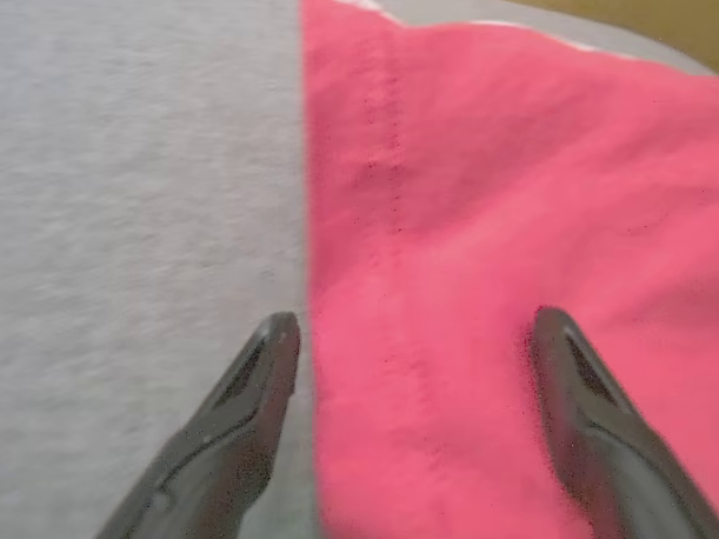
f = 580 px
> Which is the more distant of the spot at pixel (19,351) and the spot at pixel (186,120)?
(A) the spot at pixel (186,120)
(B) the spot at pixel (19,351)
(A) the spot at pixel (186,120)
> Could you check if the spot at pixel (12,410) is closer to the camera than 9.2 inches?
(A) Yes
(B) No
(A) Yes
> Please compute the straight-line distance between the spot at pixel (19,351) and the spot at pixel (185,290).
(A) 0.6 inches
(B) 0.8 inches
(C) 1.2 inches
(C) 1.2 inches
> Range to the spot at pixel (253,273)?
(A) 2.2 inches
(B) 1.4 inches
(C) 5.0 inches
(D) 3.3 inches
(C) 5.0 inches
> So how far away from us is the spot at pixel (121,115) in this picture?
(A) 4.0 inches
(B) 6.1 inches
(B) 6.1 inches
